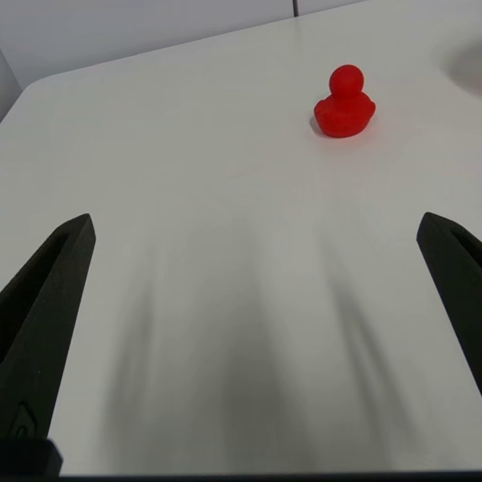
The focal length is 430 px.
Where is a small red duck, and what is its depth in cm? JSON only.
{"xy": [346, 109], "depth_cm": 31.5}
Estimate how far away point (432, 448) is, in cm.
16.0
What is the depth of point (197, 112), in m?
0.413
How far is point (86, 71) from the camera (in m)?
0.574
